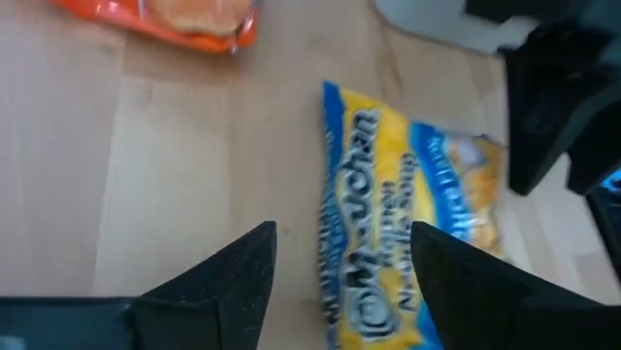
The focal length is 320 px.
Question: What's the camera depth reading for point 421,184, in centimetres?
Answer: 15.5cm

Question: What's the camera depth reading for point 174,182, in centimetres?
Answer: 13.1cm

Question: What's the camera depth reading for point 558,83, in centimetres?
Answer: 14.6cm

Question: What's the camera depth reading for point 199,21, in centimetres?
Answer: 14.0cm

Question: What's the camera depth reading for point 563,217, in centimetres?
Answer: 23.4cm

